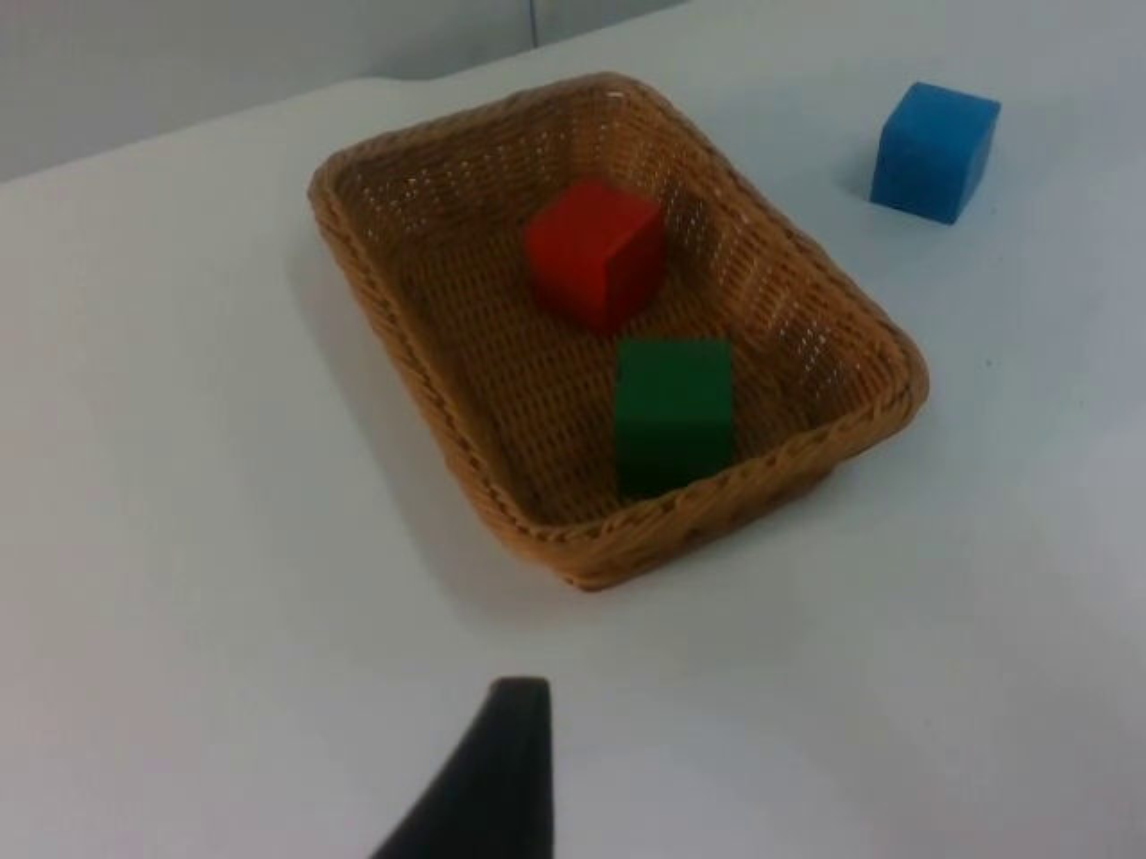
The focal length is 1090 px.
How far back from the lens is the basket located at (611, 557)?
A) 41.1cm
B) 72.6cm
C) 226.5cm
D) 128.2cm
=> A) 41.1cm
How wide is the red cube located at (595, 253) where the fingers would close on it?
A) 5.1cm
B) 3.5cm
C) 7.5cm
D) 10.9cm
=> C) 7.5cm
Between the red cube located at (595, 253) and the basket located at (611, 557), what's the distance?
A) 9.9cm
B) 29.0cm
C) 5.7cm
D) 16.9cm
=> D) 16.9cm
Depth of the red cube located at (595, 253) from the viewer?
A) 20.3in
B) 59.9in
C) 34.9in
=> A) 20.3in
